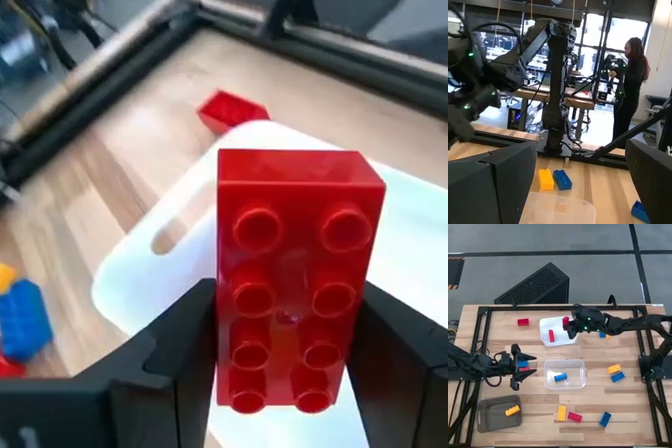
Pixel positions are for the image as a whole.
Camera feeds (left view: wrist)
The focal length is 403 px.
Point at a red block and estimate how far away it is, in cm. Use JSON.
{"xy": [298, 249], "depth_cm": 8.0}
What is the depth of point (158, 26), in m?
0.532
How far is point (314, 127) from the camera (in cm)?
33.6
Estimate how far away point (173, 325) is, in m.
0.075
